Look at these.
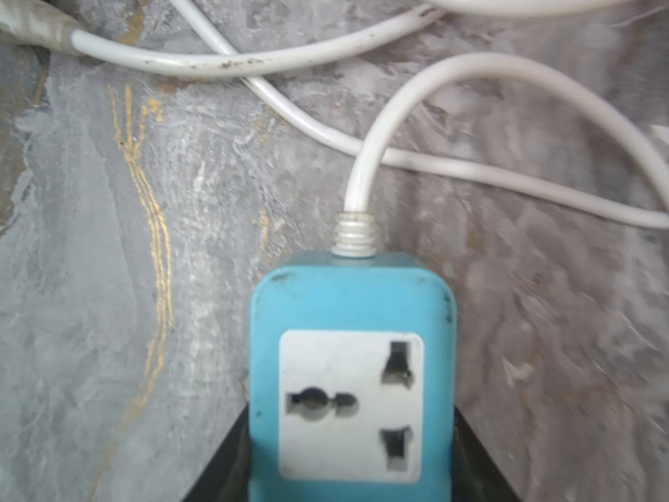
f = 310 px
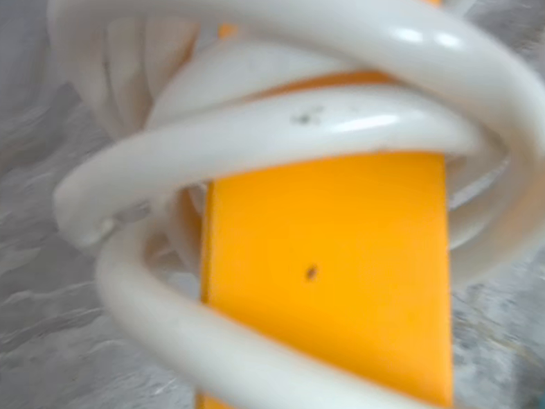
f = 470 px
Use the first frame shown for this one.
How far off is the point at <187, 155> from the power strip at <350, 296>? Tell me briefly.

About 4.0 inches, straight-line.

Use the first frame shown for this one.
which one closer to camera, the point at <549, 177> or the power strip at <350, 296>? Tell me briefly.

The power strip at <350, 296>, by the look of it.

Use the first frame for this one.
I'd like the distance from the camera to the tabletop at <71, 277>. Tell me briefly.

5.4 inches.

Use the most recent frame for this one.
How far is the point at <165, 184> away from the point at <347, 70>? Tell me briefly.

Around 1.1 inches, point to point.

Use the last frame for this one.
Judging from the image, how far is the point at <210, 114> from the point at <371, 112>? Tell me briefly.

I'd say 0.8 inches.

